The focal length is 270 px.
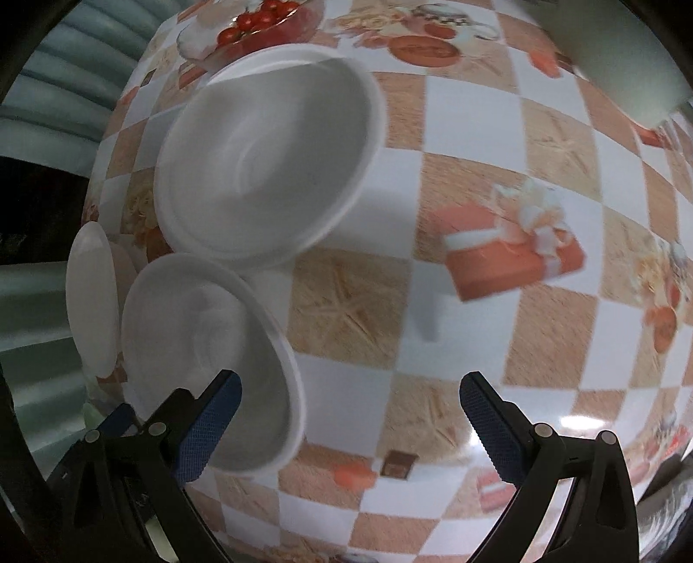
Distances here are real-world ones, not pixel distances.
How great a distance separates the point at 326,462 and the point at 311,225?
169 mm

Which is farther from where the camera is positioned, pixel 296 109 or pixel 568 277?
pixel 296 109

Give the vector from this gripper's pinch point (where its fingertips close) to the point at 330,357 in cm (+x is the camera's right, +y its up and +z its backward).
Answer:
(-1.3, -0.4, -4.0)

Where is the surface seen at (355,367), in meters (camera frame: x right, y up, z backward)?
(0.004, -0.046, -0.167)

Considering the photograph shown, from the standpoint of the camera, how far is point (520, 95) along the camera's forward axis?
0.13 meters

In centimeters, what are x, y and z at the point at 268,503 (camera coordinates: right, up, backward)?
(-7.8, -20.3, -19.3)

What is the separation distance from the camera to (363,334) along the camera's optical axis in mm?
164

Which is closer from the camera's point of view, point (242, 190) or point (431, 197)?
point (431, 197)

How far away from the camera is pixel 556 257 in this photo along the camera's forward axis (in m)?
0.14

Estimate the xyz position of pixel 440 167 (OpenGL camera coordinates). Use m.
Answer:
(0.057, 0.080, -0.148)

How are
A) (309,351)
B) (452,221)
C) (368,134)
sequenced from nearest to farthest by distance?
(368,134) → (452,221) → (309,351)

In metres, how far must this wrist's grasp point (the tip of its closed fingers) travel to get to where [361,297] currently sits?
0.05

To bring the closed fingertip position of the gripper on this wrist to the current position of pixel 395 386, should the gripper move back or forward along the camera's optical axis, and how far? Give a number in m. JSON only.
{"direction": "forward", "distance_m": 0.034}

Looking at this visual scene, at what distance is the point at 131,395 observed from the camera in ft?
0.71

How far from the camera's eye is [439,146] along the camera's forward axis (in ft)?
0.48

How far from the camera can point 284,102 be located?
0.530ft

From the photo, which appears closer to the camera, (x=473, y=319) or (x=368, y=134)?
(x=368, y=134)

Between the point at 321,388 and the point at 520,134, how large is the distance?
0.747ft

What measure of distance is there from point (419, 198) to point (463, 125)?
6.6 cm

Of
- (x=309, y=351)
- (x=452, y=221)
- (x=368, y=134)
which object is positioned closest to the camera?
(x=368, y=134)

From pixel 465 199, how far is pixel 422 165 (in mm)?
34

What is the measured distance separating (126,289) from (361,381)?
0.25 m

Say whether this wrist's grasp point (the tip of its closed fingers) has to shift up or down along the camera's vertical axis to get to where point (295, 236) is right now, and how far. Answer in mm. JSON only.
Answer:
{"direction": "up", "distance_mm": 67}

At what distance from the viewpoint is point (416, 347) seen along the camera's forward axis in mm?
159

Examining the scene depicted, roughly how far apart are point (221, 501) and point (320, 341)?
240 millimetres

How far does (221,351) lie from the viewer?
7.27 inches

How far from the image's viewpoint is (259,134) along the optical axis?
16.7 centimetres
